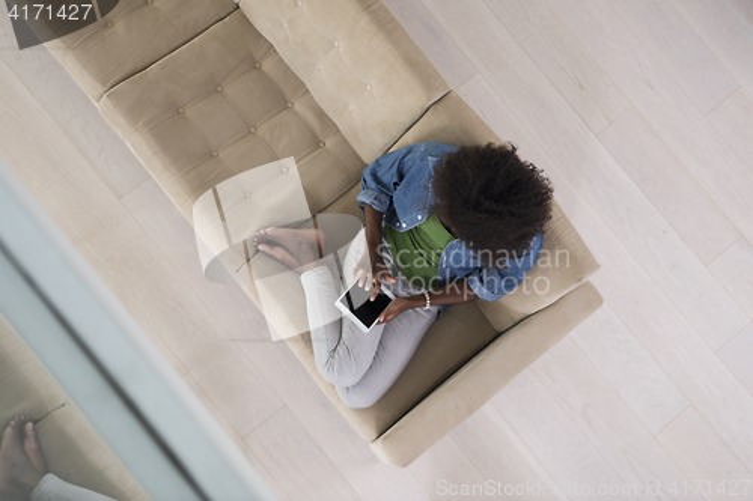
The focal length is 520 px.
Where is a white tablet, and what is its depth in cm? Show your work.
Location: (363, 306)
Opposite edges: (336, 306), (390, 303)
Span in pixels = √((390 − 336)² + (306 − 303)²) = 54 px
Physical span ≈ 15.9 cm
Distance from the camera = focal length × physical span / span in pixels = 520 × 15.9 / 54 = 153.1 cm
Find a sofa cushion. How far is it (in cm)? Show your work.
Location: (229, 119)
Opposite edges: (109, 92), (362, 161)
Span in pixels = √((362 − 109)² + (161 − 92)²) = 262 px
Physical span ≈ 83.3 cm
Distance from the camera = focal length × physical span / span in pixels = 520 × 83.3 / 262 = 165.3 cm
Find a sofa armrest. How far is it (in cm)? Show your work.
Location: (482, 378)
Opposite edges: (380, 459), (597, 291)
Span in pixels = √((597 − 380)² + (459 − 291)²) = 274 px
Physical span ≈ 78.6 cm
Distance from the camera = focal length × physical span / span in pixels = 520 × 78.6 / 274 = 149.2 cm
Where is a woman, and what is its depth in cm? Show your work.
Location: (417, 255)
Opposite edges: (315, 348), (523, 161)
Span in pixels = √((523 − 315)² + (348 − 161)²) = 280 px
Physical span ≈ 80.2 cm
Distance from the camera = focal length × physical span / span in pixels = 520 × 80.2 / 280 = 148.9 cm
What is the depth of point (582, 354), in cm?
205.1
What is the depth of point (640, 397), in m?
2.05
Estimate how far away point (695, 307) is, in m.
2.08
